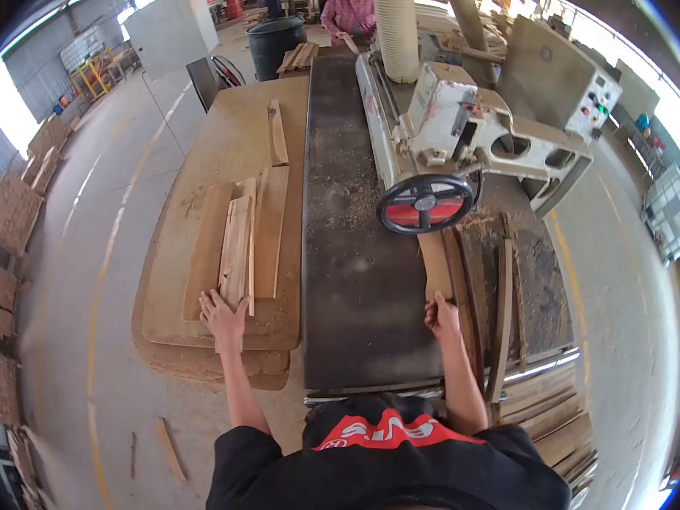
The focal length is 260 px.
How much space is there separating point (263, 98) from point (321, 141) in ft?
1.706

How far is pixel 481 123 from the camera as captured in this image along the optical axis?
523mm

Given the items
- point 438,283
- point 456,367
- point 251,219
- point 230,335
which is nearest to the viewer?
point 456,367

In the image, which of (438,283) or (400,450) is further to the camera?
(438,283)

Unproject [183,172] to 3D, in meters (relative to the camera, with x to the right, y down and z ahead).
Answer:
(-0.649, -0.352, 0.911)

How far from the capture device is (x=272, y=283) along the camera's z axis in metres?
0.693

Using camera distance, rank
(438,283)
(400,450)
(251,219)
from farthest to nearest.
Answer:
(251,219)
(438,283)
(400,450)

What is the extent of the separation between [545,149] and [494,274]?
44.8 cm

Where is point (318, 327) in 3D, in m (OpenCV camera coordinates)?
(-0.054, 0.182, 0.638)

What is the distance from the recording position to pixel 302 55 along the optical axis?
1401 millimetres

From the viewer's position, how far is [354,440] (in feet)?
0.838

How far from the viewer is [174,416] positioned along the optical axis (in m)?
1.120

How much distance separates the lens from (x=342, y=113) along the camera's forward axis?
97.0 cm

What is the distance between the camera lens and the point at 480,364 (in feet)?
1.814

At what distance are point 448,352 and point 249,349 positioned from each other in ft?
1.614

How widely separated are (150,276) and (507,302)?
1.108 metres

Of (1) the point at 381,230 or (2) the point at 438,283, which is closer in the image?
(2) the point at 438,283

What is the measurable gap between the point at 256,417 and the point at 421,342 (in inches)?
16.98

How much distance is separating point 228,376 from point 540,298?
888 millimetres

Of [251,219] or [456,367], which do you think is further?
[251,219]

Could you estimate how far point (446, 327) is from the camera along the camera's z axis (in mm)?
542

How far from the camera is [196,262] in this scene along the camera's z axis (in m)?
0.685

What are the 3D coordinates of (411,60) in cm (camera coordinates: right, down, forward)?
(26.2, -71.8, 73.7)
